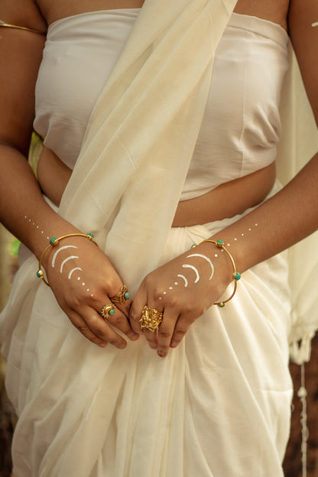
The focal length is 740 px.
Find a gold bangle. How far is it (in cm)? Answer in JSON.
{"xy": [233, 274], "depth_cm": 87.1}
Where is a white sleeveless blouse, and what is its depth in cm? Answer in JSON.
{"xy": [226, 105], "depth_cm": 87.0}
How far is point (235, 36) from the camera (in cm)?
88.3
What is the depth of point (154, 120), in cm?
86.5
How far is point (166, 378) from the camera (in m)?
0.880
